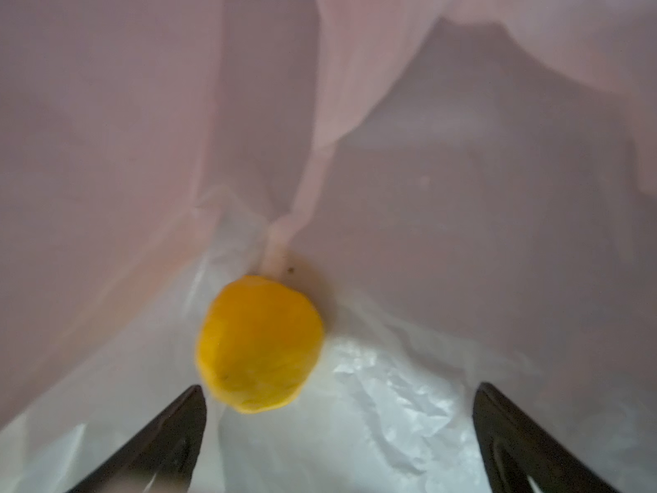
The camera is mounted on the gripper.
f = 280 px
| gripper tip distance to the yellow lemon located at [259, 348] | 3.8 cm |
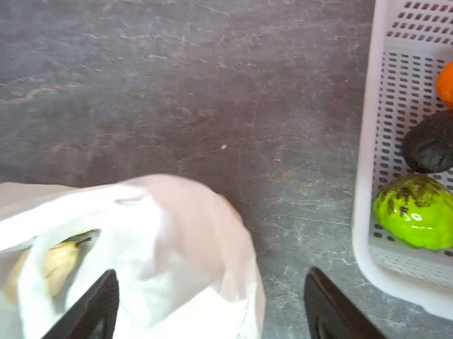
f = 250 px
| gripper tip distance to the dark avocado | 33.2 cm |
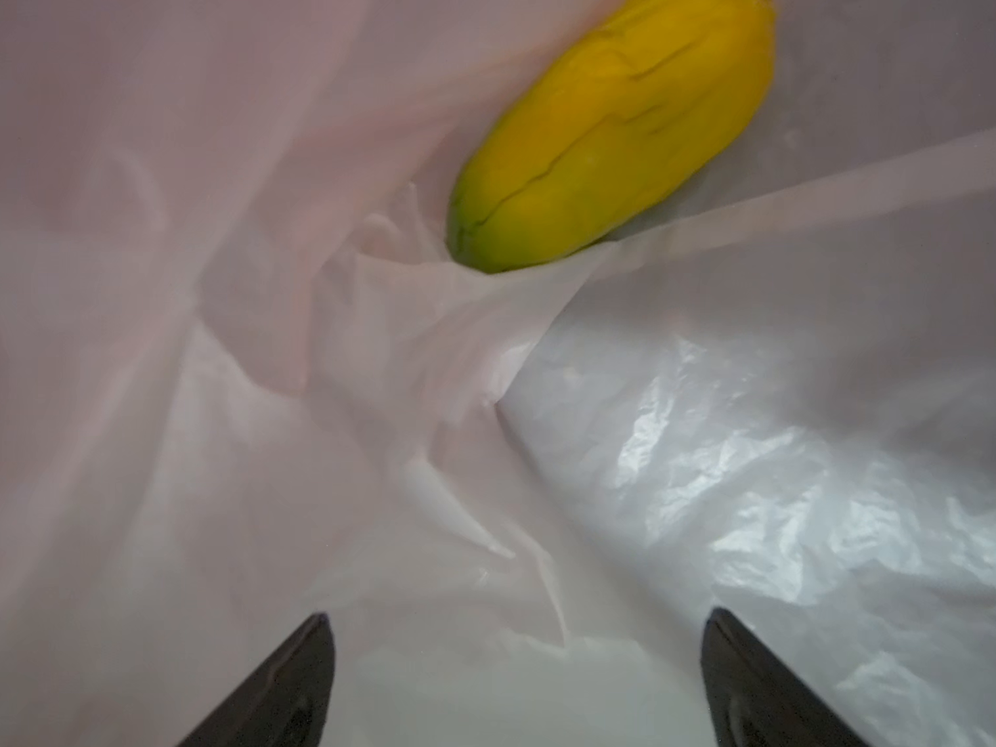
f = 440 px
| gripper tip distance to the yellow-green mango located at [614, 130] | 12.6 cm |
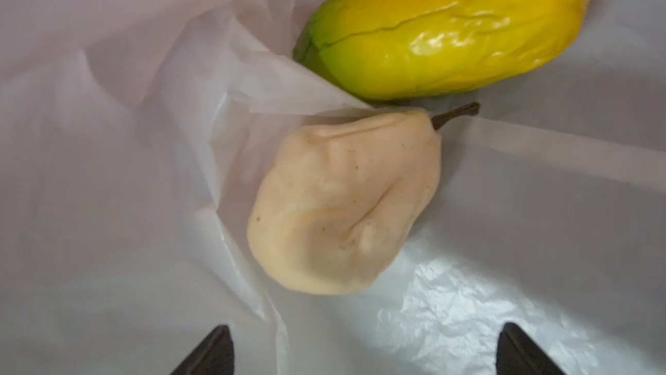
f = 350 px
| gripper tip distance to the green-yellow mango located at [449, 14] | 10.3 cm |
